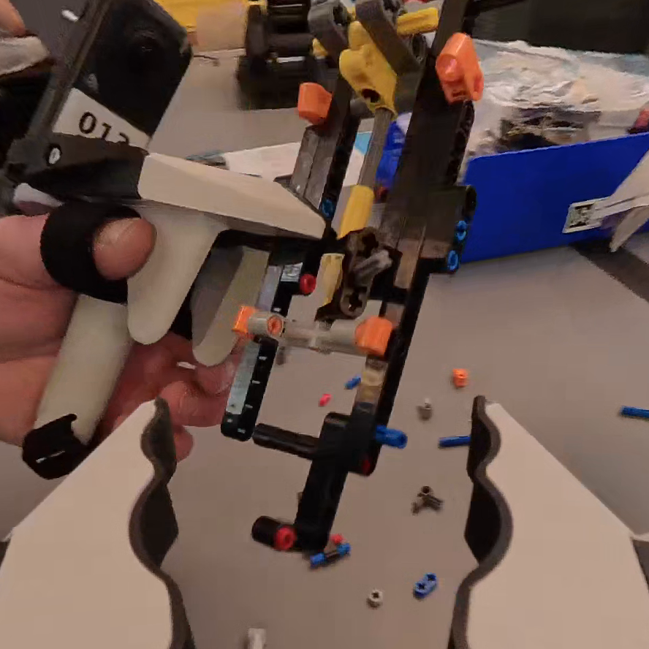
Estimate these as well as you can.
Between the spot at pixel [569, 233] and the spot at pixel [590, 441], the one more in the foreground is the spot at pixel [590, 441].
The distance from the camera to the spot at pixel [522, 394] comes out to 43.0 cm.
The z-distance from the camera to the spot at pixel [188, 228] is 20.4 cm.
